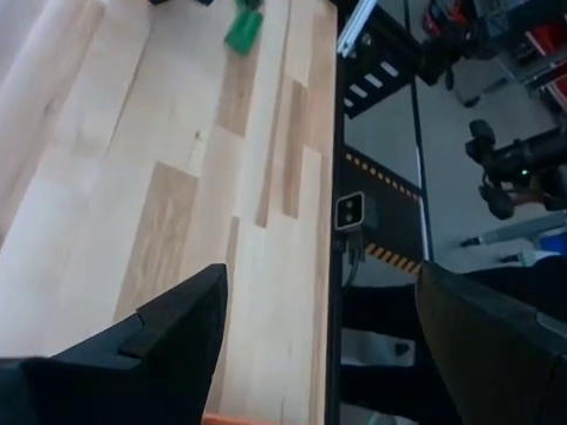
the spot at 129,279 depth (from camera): 0.318 meters
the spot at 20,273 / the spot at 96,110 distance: 0.155 meters
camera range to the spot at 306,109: 0.535 meters
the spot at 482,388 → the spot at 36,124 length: 0.352 meters
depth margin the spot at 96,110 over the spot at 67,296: 0.059 meters
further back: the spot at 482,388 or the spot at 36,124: the spot at 36,124
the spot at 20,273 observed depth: 0.272 meters
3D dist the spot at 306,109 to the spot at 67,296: 0.378 meters
